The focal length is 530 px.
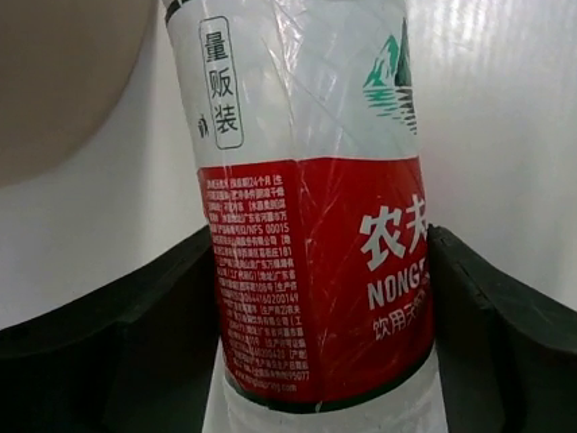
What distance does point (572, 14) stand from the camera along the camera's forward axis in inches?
5.49

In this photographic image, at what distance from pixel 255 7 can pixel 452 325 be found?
0.068m

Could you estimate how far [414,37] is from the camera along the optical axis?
154 mm

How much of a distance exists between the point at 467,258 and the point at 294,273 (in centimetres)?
3.7

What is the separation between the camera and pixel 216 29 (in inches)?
4.04

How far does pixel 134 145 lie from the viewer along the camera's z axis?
7.45 inches

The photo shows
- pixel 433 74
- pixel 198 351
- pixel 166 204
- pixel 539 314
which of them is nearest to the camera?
pixel 539 314

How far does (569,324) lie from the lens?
75 mm

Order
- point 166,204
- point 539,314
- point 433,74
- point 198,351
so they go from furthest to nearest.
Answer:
point 166,204 → point 433,74 → point 198,351 → point 539,314

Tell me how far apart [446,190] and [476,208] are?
1.1 cm

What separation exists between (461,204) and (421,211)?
0.051 m

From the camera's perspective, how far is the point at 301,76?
10.0cm

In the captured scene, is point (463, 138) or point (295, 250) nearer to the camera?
point (295, 250)

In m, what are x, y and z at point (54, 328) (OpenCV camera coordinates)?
(-0.035, 0.017, 0.085)

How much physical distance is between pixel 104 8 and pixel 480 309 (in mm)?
128

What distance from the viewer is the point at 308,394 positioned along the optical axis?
11.0 centimetres

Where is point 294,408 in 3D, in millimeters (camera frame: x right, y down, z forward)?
(2, 39, 112)

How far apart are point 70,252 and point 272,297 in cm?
12.4

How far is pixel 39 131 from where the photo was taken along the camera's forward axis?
0.160m

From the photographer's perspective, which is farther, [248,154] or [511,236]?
[511,236]

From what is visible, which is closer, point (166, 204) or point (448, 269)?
point (448, 269)

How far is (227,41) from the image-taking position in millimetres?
102

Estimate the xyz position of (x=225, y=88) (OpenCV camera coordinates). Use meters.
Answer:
(-0.012, -0.025, 0.104)
